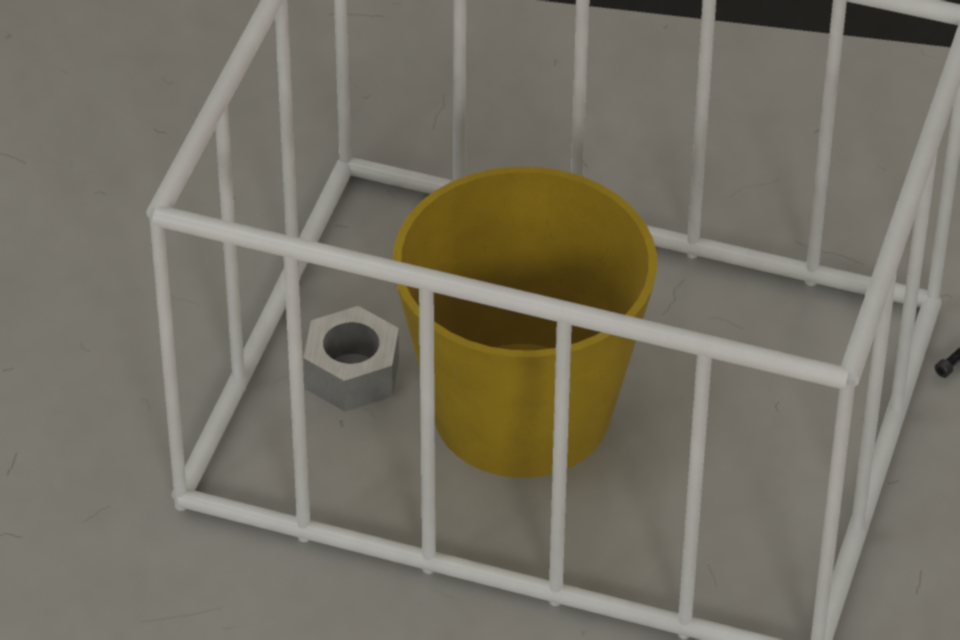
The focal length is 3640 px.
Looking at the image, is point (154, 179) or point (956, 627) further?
point (154, 179)

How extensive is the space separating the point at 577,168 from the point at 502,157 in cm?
5.8

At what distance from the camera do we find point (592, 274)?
4.258ft

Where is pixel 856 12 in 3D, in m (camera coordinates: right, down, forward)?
(0.291, -0.238, 2.814)

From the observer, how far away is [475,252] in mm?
1299

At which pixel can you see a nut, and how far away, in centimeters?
(351,339), 132.4 centimeters

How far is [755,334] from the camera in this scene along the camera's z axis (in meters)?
1.337

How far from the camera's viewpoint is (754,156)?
1401 mm

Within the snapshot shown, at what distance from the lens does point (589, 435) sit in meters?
1.283

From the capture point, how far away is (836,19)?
1.257 meters

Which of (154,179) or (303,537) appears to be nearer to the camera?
(303,537)

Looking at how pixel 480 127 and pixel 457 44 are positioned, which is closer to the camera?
pixel 457 44

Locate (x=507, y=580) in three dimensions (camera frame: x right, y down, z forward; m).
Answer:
(0.009, 0.089, 1.248)

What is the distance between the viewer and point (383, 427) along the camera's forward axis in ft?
4.283

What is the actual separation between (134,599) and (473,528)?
0.121 metres

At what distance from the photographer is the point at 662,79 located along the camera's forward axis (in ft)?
4.694

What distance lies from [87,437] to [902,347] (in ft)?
0.957

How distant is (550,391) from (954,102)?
0.175 metres
